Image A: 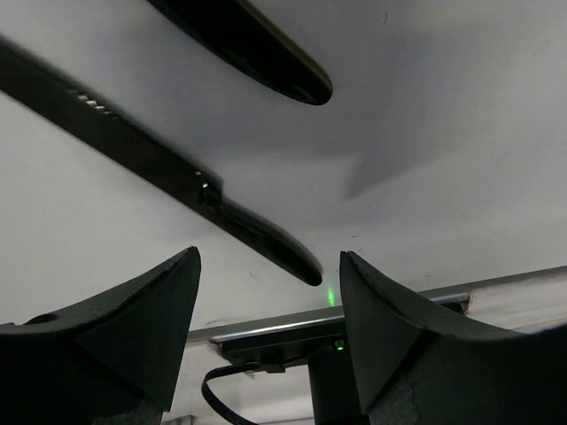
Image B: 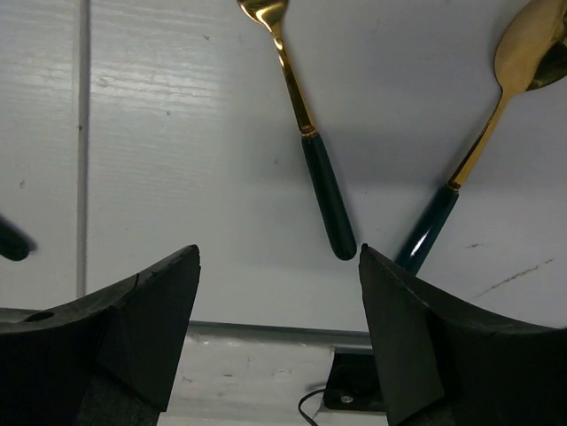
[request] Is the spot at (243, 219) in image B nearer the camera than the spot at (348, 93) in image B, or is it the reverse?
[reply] the spot at (348, 93) in image B
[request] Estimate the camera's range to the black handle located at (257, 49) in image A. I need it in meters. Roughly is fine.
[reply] approximately 0.10 m
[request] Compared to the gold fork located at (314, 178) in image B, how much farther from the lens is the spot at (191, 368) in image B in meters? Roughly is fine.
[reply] approximately 0.10 m
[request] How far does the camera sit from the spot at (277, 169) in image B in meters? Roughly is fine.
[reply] approximately 0.19 m
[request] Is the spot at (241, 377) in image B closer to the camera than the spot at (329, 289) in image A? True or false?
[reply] false
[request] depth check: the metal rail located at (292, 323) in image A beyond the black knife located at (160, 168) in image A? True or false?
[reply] true
